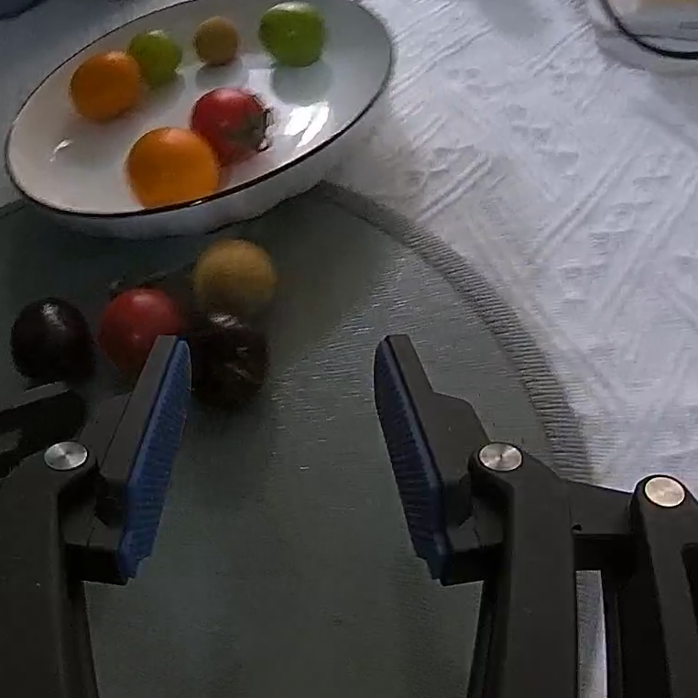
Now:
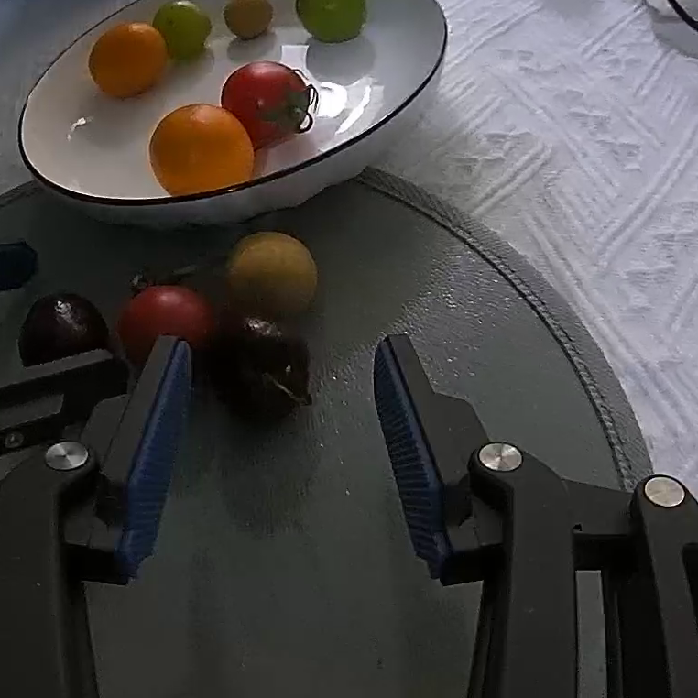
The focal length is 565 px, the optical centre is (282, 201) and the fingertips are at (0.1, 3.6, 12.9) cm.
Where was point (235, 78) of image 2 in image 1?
[203, 102]
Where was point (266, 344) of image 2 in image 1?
[231, 342]
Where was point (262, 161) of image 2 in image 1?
[225, 177]
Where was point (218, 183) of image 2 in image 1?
[186, 197]
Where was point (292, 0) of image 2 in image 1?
[256, 28]
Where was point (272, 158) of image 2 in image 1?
[234, 174]
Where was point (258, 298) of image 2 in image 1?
[223, 299]
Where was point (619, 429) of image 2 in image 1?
[551, 409]
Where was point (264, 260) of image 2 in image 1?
[227, 265]
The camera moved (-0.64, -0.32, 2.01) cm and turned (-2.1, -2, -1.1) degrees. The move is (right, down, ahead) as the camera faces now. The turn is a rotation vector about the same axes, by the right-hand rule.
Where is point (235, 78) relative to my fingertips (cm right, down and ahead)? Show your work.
In image 1: (203, 102)
Lens distortion: too large to triangulate
Estimated depth ~ 19.6 cm
Right of the camera = (x - centre x) * depth / focal length = (235 - 282) * 19.6 / 565 = -1.6 cm
Down from the camera = (y - centre y) * depth / focal length = (78 - 201) * 19.6 / 565 = -4.3 cm
Offset = (right, down, depth) - fingertips = (-1.6, -4.3, 19.6) - (0.1, 3.6, 12.9) = (-1.7, -7.9, 6.7) cm
Would the fingertips close on that exact spot? no
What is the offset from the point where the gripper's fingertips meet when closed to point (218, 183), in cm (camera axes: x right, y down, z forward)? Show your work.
In image 1: (186, 197)
Lens distortion: small
With the camera's turn undone = (186, 197) rotated by (2.1, 2, 1.1) degrees = (206, 175)
Shift in x = 206 - 218 = -12 px
Pixels from centre = 206 - 282 = -76 px
Depth = (focal length * move right - pixels from centre * move ahead) / shift = (565 * (-0.64) - (-76) * 2.01) / (-12) = (-361.6 - (-152.76)) / (-12) = -208.84 / (-12) = 17.4 cm
Right of the camera = (x - centre x) * depth / focal length = (218 - 282) * 17.4 / 565 = -2.0 cm
Down from the camera = (y - centre y) * depth / focal length = (183 - 201) * 17.4 / 565 = -0.6 cm
Offset = (right, down, depth) - fingertips = (-2.0, -0.6, 17.4) - (0.1, 3.6, 12.9) = (-2.1, -4.2, 4.5) cm
Would the fingertips close on that exact spot? no
